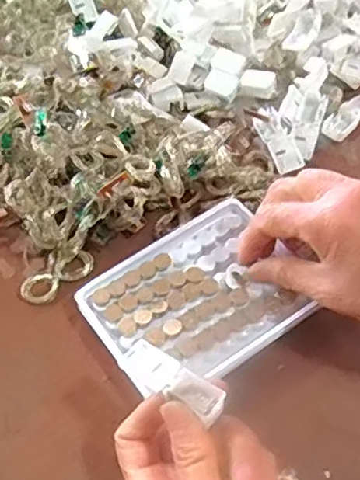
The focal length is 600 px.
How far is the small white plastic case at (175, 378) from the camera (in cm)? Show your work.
Edges: (126, 352), (222, 413)
Actual size ≈ 5.7 cm
Size in pixels = sqrt((222 - 126)^2 + (413 - 352)^2) = 114 px
Depth = focal length * actual size / size in pixels = 600 * 5.7 / 114 = 30.0 cm
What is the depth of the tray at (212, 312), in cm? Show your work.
Edges: (90, 328), (252, 213)
Actual size ≈ 12.3 cm
Size in pixels = sqrt((252 - 90)^2 + (328 - 213)^2) = 199 px
Depth = focal length * actual size / size in pixels = 600 * 12.3 / 199 = 37.1 cm
